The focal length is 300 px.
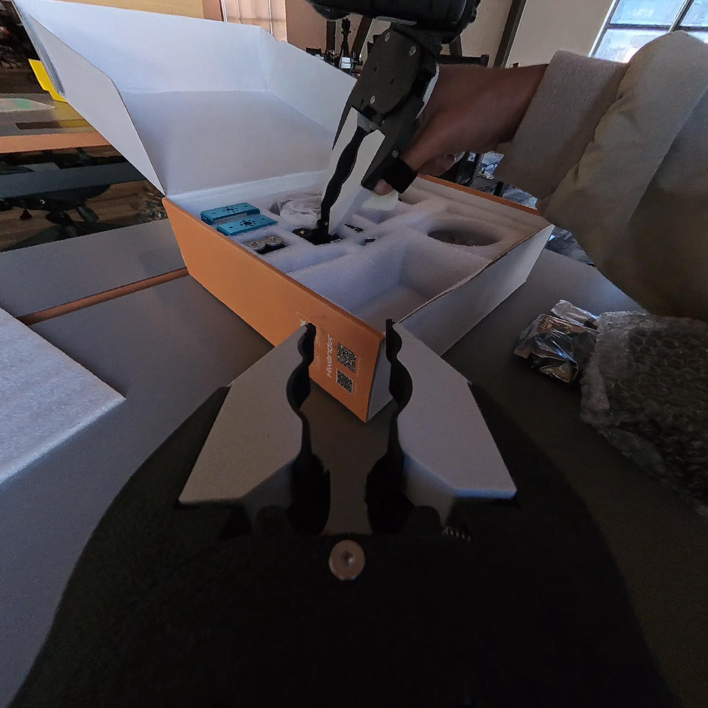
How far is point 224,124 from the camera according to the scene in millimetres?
432

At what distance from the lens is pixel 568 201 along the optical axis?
236 mm

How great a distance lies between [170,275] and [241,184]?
0.444 ft

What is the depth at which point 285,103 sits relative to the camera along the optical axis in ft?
1.773

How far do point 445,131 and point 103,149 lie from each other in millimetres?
1131

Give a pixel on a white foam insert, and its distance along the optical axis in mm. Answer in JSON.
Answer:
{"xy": [344, 276], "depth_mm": 268}

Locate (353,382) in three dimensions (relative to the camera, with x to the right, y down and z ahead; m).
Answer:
(0.000, 0.020, 0.208)

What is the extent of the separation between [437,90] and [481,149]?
0.062 meters

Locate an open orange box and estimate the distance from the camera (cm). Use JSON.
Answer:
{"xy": [268, 302], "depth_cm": 24.0}

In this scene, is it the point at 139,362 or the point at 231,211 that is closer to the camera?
the point at 139,362

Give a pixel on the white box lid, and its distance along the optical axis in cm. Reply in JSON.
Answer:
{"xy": [191, 115], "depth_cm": 42.6}

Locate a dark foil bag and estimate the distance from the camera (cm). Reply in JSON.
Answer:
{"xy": [551, 344], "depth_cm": 27.9}

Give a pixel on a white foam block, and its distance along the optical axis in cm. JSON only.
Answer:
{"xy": [38, 402], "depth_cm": 21.7}

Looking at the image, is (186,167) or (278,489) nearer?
(278,489)

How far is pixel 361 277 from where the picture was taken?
11.32 inches

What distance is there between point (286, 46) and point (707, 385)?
702 millimetres

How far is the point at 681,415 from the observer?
0.638ft

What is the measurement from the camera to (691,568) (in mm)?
176

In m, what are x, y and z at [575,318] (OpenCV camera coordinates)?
(0.261, -0.042, 0.350)

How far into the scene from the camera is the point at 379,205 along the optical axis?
29.6 centimetres

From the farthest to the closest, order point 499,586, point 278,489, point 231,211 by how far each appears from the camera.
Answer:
point 231,211 > point 278,489 > point 499,586

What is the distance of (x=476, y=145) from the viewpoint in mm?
263
